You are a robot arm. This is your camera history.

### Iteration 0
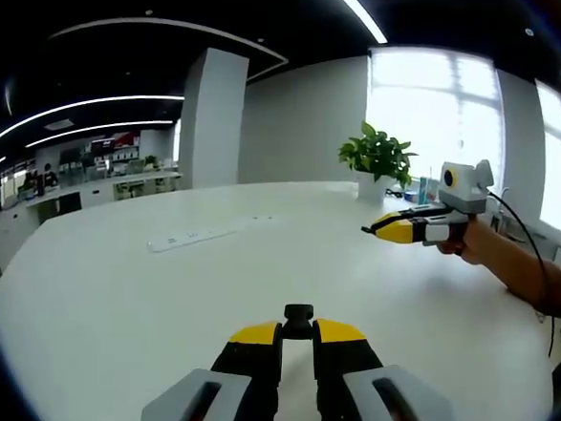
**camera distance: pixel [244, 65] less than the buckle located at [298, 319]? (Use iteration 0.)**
No.


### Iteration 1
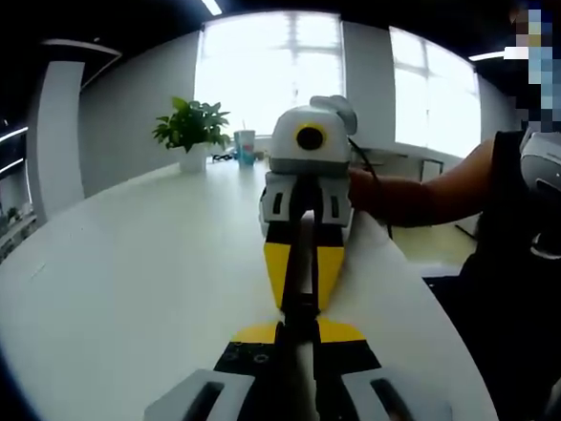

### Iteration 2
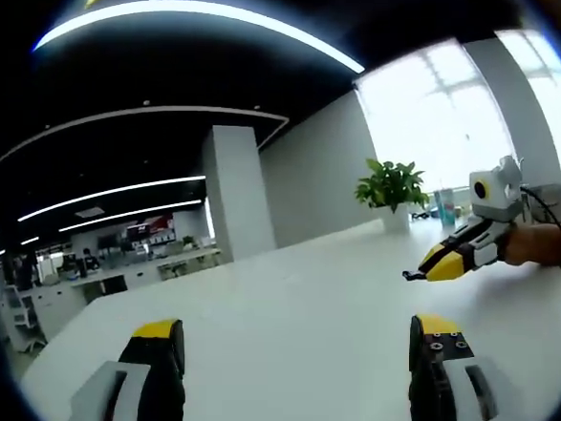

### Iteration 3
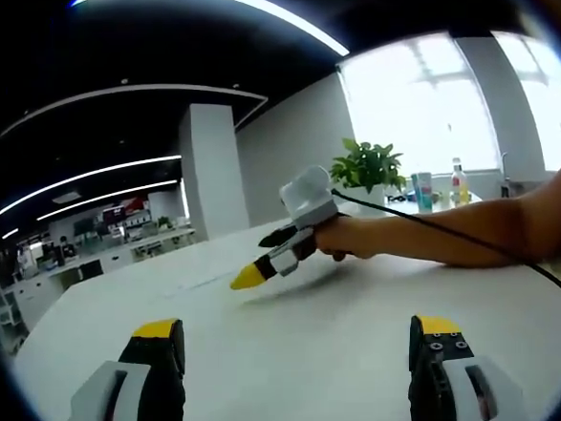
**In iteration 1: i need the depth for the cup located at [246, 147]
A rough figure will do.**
It's about 77 centimeters away.


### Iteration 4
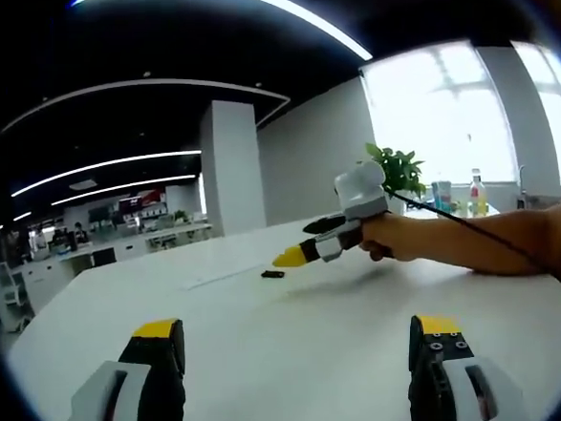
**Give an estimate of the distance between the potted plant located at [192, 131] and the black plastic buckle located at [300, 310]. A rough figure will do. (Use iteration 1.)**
Close to 83 centimeters.

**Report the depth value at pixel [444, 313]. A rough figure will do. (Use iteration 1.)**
11 centimeters.

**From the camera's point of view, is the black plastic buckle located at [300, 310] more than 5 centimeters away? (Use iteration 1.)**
Yes.

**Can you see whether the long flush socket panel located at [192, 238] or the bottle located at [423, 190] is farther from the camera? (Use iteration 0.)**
I'd go with the bottle.

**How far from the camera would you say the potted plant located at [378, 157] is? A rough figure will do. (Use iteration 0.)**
I'd say 77 centimeters.

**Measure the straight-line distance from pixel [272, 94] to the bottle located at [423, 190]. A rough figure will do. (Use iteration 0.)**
It's about 311 centimeters.

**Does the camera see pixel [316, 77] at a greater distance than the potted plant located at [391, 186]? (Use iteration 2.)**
Yes.

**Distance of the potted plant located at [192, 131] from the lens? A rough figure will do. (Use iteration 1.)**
I'd say 74 centimeters.

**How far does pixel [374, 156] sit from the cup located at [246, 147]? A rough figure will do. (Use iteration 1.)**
Looks like 190 centimeters.

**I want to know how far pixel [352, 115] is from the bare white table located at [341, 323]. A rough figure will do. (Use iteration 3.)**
It comes to 261 centimeters.

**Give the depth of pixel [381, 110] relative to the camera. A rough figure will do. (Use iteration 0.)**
I'd estimate 205 centimeters.

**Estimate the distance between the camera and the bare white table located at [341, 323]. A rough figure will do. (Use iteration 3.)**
I'd estimate 18 centimeters.

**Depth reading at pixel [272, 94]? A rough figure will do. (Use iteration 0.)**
The depth is 304 centimeters.

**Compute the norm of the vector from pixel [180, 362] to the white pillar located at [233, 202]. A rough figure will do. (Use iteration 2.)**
Approximately 278 centimeters.

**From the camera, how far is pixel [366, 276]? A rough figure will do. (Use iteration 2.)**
Close to 39 centimeters.

